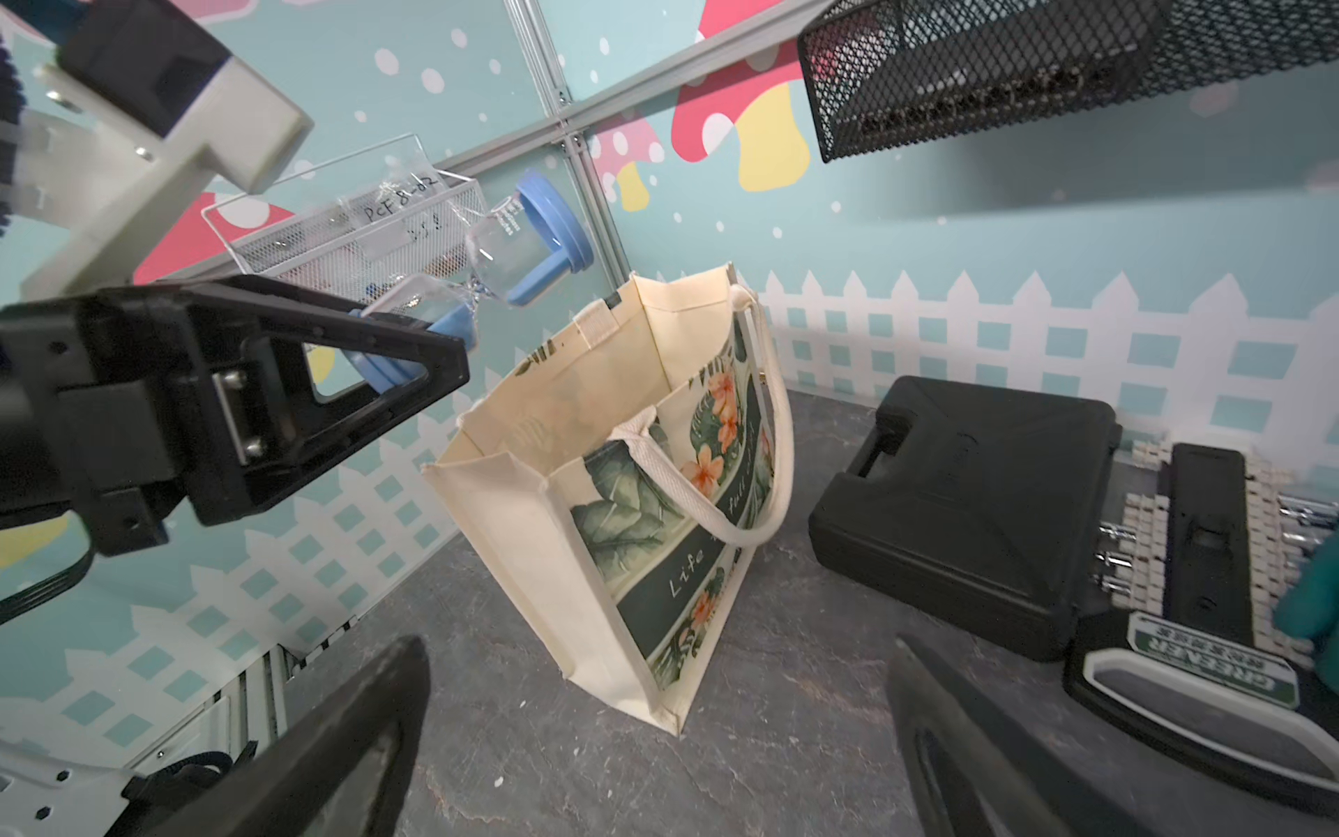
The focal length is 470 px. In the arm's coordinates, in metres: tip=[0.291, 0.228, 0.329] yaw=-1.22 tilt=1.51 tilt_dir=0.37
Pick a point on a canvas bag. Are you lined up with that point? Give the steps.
Canvas bag: pixel (579, 472)
Going straight down, the gripper lands: below the image
Error right in the image ≈ -0.072 m
Error up in the image ≈ 0.165 m
Image right, in the arm's axes = (cos(yaw), sin(yaw)) = (cos(-1.22), sin(-1.22)) = (0.344, -0.939)
Image up, in the arm's axes = (-sin(yaw), cos(yaw)) = (0.939, 0.344)
Move = error right · image right + error up · image up = -0.072 · (0.344, -0.939) + 0.165 · (0.939, 0.344) = (0.130, 0.124) m
Target = tip + move = (0.291, 0.228) + (0.130, 0.124) = (0.421, 0.352) m
Length of the move = √(0.130² + 0.124²) = 0.180 m
Lined up (within 0.02 m)? 0.180 ≥ 0.02, so no
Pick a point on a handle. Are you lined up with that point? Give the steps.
Handle: pixel (648, 457)
Going straight down, the gripper lands: below the image
Error right in the image ≈ -0.031 m
Error up in the image ≈ 0.174 m
Image right, in the arm's axes = (cos(yaw), sin(yaw)) = (cos(-1.22), sin(-1.22)) = (0.344, -0.939)
Image up, in the arm's axes = (-sin(yaw), cos(yaw)) = (0.939, 0.344)
Move = error right · image right + error up · image up = -0.031 · (0.344, -0.939) + 0.174 · (0.939, 0.344) = (0.153, 0.089) m
Target = tip + move = (0.291, 0.228) + (0.153, 0.089) = (0.444, 0.317) m
Length of the move = √(0.153² + 0.089²) = 0.177 m
Lined up (within 0.02 m)? 0.177 ≥ 0.02, so no
